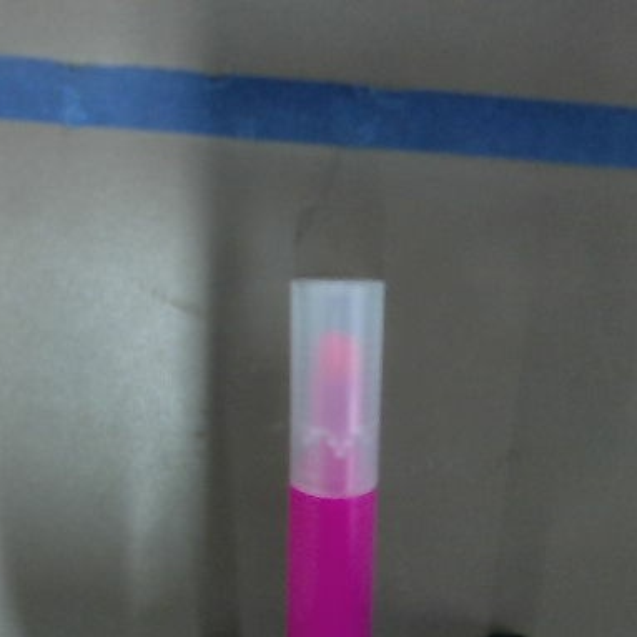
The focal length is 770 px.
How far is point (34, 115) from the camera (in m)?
0.124
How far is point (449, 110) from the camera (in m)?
0.127
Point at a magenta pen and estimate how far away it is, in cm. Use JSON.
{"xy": [335, 399], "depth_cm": 12.9}
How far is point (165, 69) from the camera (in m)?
0.124
